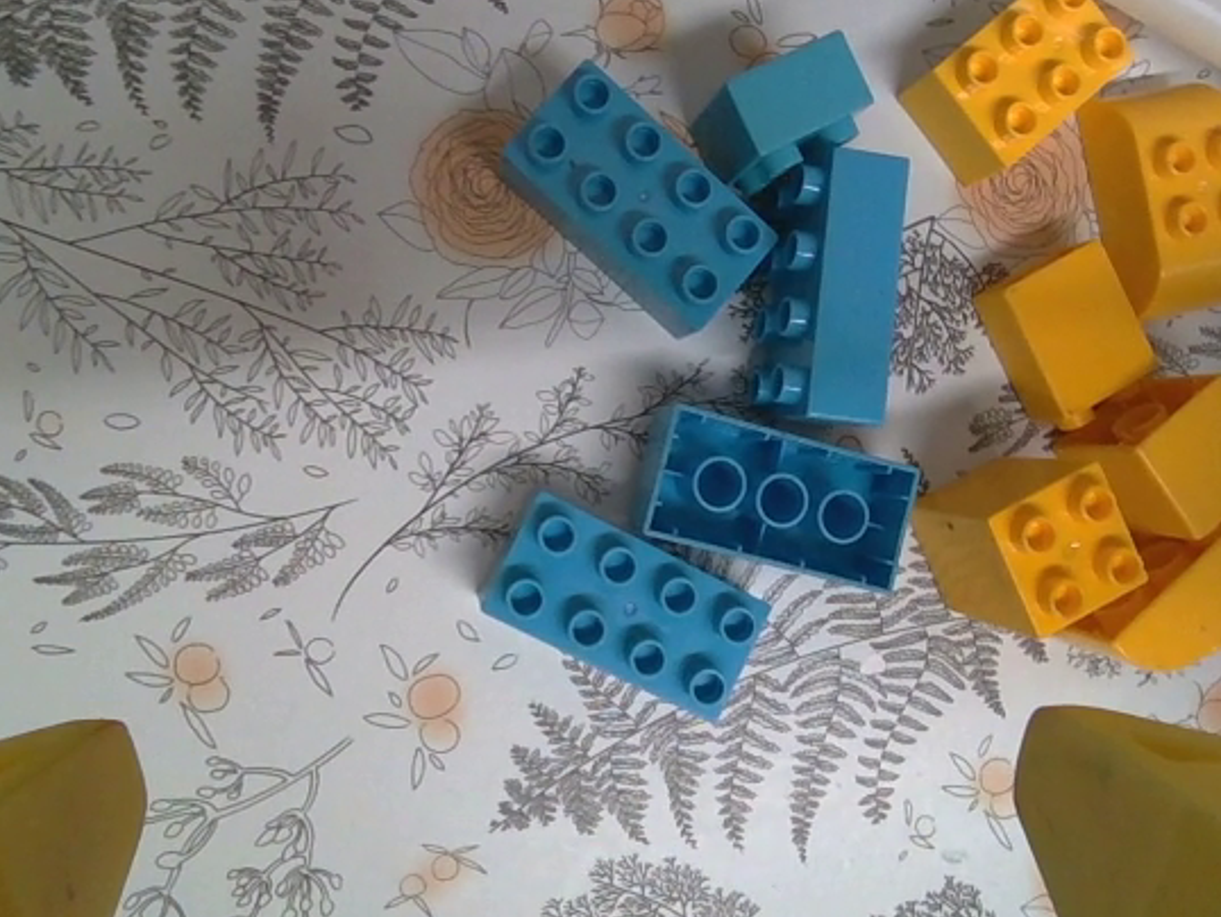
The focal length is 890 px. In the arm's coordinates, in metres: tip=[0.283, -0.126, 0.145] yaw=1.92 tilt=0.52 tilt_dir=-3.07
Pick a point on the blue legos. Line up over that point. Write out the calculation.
Blue legos: pixel (638, 196)
Where the gripper would land: (501, 603)
Offset right in the image ≈ 0.034 m
Offset up in the image ≈ 0.095 m
Image right, in the arm's axes = (cos(yaw), sin(yaw)) = (cos(1.92), sin(1.92)) = (-0.342, 0.940)
Image up, in the arm's axes = (-sin(yaw), cos(yaw)) = (-0.940, -0.342)
Move = offset right × image right + offset up × image up = 0.034 × (-0.342, 0.940) + 0.095 × (-0.940, -0.342) = (-0.101, -0.001) m
New position = tip + move = (0.283, -0.126) + (-0.101, -0.001) = (0.182, -0.127) m
Distance to move = √((-0.101)² + (-0.001)²) = 0.101 m
Already lined up (within 0.02 m)? 0.101 ≥ 0.02, so no
